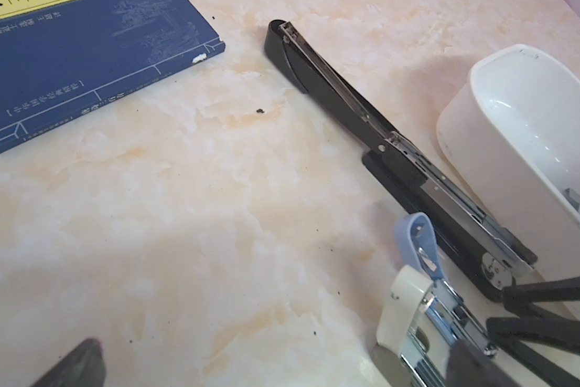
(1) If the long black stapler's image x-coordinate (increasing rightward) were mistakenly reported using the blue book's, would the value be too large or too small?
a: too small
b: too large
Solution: a
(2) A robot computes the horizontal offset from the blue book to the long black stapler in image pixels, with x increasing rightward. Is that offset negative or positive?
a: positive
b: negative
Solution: a
